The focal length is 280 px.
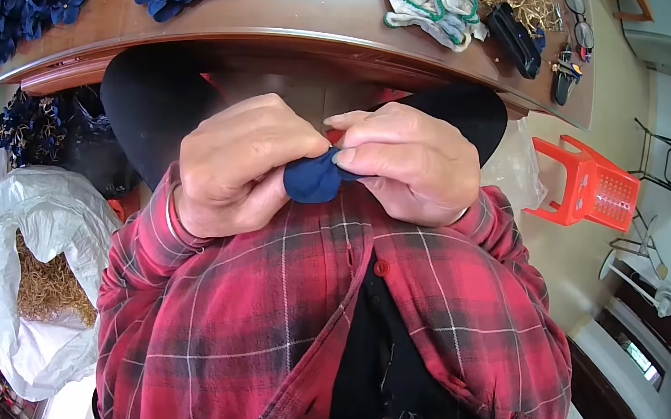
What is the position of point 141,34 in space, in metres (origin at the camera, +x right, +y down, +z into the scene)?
(-0.199, -0.183, 0.190)

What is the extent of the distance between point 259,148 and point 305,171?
0.105 feet

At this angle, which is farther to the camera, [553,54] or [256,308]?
[553,54]

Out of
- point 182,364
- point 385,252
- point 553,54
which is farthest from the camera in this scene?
point 553,54

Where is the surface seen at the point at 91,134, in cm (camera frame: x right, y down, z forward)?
(-64.8, -20.1, 50.3)

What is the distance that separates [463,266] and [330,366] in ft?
0.367

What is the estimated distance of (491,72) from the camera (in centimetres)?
30.5

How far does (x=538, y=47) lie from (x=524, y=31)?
0.064m

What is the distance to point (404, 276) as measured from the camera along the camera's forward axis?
0.171 metres

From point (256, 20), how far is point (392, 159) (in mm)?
221

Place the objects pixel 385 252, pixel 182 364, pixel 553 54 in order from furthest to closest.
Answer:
pixel 553 54
pixel 385 252
pixel 182 364

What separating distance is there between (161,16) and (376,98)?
0.677 meters

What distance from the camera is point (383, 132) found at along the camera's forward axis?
0.139 meters

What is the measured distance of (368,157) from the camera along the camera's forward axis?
13.9cm

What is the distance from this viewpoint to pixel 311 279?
156mm

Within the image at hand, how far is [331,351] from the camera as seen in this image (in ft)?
0.394

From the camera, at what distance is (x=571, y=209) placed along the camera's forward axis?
84.8 cm

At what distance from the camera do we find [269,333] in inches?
5.51

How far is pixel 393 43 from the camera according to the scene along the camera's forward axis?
272 mm

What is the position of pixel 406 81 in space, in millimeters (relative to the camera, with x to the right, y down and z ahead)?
(155, -270, 531)

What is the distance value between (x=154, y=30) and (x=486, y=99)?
0.503 metres

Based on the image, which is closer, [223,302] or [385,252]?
[223,302]
